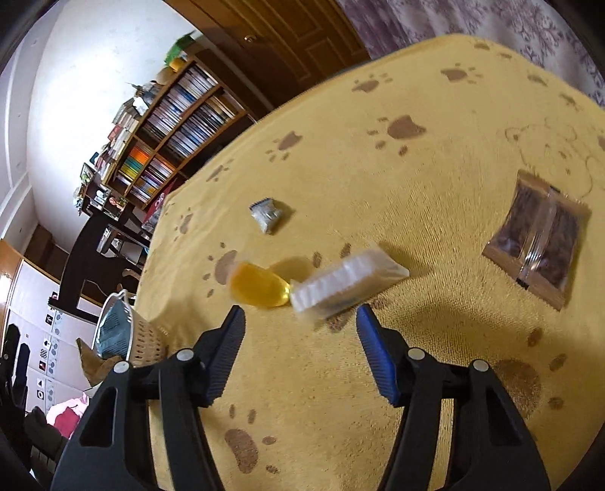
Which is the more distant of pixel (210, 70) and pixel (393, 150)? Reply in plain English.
Pixel (210, 70) is more distant.
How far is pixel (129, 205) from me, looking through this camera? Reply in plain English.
Somewhere near 190.5 centimetres.
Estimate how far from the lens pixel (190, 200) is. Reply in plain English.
Its depth is about 40.1 centimetres.
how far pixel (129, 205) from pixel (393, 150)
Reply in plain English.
roughly 255.6 centimetres
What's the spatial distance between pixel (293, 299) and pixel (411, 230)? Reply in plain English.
About 9.7 centimetres.
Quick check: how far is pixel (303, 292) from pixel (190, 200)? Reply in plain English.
Just about 34.3 centimetres.
